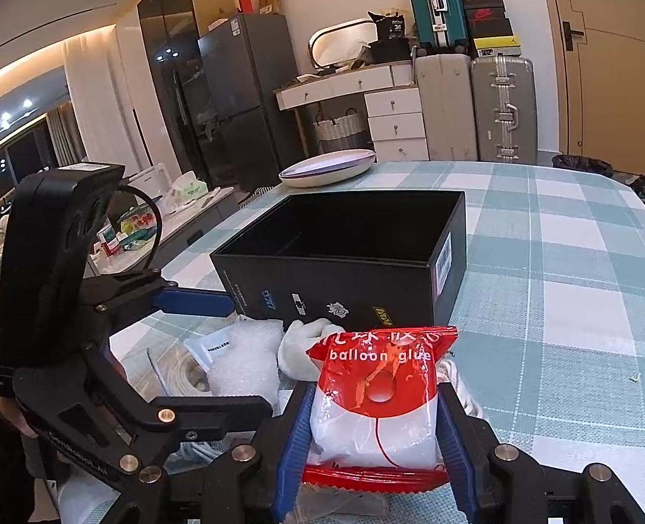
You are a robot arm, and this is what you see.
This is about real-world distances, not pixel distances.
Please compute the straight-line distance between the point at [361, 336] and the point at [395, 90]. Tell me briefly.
~1.95 meters
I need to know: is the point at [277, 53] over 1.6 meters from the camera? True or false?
True
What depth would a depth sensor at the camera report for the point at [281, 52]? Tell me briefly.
2.16 meters or so.
